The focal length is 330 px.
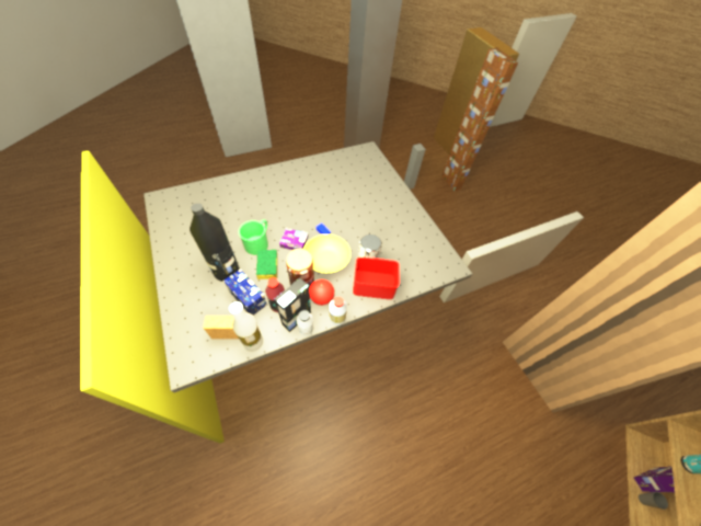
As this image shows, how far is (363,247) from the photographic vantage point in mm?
1074

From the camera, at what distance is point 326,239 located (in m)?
1.19

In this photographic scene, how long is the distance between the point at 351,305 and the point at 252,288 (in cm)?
31.7

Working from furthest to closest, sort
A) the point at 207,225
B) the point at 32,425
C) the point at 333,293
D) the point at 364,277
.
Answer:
the point at 32,425 > the point at 364,277 > the point at 333,293 > the point at 207,225

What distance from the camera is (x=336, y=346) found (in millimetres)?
1892

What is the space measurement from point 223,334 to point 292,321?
0.20m

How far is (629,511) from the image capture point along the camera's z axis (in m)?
1.53

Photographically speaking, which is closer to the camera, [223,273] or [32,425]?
[223,273]

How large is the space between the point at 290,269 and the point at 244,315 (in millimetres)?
209

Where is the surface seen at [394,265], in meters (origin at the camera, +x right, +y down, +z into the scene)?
(0.150, 0.009, 1.098)

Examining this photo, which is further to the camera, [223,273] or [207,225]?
[223,273]

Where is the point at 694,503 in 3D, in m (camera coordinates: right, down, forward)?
(1.412, 0.986, 1.335)

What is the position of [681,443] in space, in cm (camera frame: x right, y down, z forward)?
(148.6, 80.8, 146.0)

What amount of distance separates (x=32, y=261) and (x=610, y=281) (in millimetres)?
3151

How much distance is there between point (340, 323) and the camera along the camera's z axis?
3.360 ft

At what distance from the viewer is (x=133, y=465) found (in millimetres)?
1516

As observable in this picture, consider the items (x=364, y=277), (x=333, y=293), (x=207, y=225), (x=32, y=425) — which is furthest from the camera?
(x=32, y=425)

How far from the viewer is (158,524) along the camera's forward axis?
1.40 meters

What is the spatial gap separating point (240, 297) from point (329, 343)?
100.9 centimetres

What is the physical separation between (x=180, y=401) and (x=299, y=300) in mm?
669

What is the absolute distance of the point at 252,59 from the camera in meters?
2.26

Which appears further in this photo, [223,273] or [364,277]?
[364,277]

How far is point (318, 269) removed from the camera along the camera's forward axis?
1.13 metres
